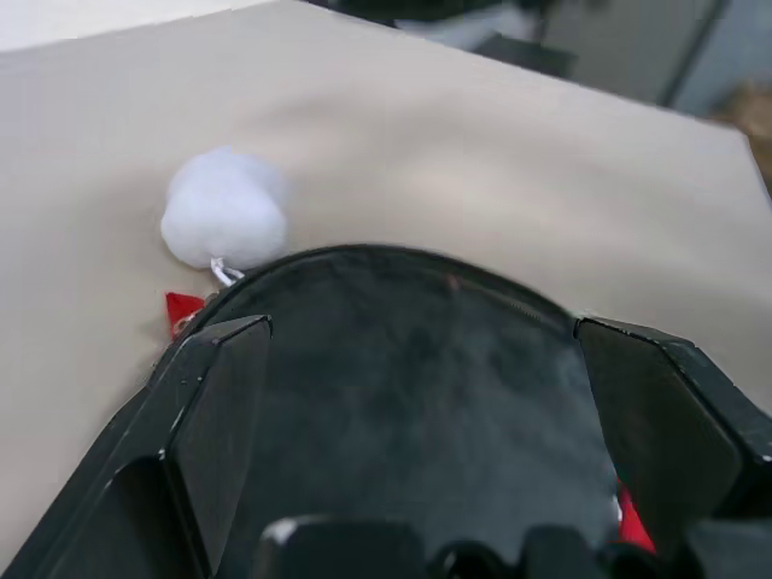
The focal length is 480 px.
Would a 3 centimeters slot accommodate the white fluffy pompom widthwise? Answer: no
